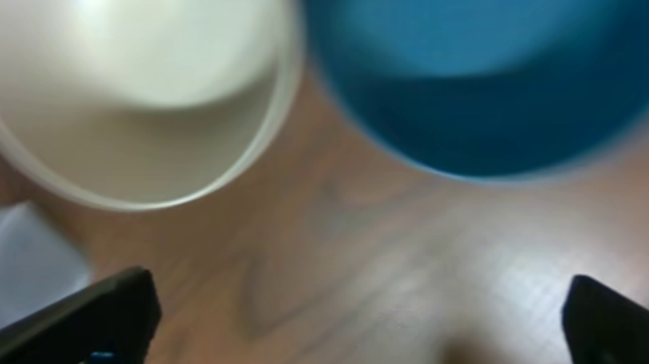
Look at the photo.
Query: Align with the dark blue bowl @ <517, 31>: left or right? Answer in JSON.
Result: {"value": "right"}
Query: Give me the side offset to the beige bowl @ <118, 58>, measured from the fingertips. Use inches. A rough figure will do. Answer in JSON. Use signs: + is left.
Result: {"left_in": 6}
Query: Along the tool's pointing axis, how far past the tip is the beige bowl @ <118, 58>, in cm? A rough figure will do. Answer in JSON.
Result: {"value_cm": 19}
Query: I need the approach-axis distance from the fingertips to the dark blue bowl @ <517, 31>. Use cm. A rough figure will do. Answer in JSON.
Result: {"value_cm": 16}
